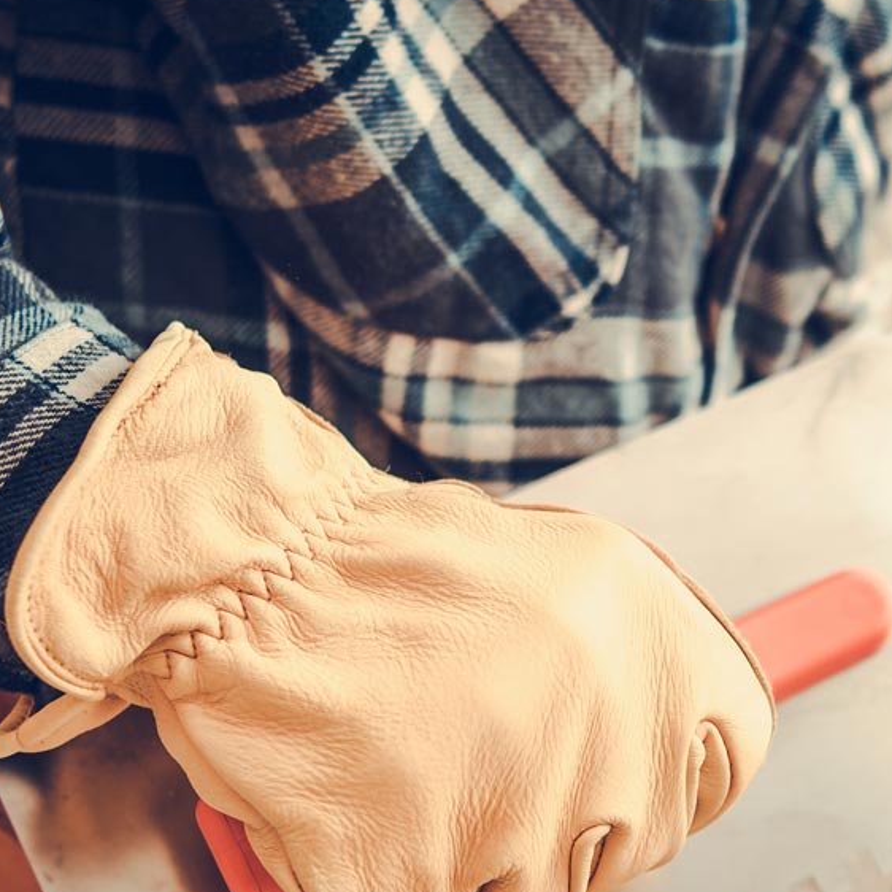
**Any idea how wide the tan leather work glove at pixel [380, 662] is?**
~10.5 centimetres.

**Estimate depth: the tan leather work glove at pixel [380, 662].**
~52.6 centimetres.

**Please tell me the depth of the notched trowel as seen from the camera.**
~58.9 centimetres.

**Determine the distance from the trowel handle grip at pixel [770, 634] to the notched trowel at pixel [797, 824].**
~5.2 centimetres.

